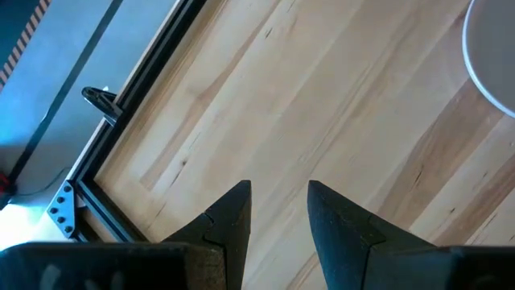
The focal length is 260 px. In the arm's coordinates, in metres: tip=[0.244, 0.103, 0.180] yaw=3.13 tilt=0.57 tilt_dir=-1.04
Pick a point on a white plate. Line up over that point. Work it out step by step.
White plate: pixel (490, 56)
Where the gripper would land: (323, 186)
Offset right in the image ≈ 0.163 m
Offset up in the image ≈ 0.125 m
Image right, in the arm's axes = (cos(yaw), sin(yaw)) = (cos(3.13), sin(3.13)) = (-1.000, 0.012)
Image up, in the arm's axes = (-sin(yaw), cos(yaw)) = (-0.012, -1.000)
Move = offset right * image right + offset up * image up = 0.163 * (-1.000, 0.012) + 0.125 * (-0.012, -1.000) = (-0.165, -0.123) m
New position = tip + move = (0.244, 0.103) + (-0.165, -0.123) = (0.079, -0.020) m
Distance to move = sqrt((-0.165)^2 + (-0.123)^2) = 0.206 m
Already lined up (within 0.02 m)? 0.206 >= 0.02, so no
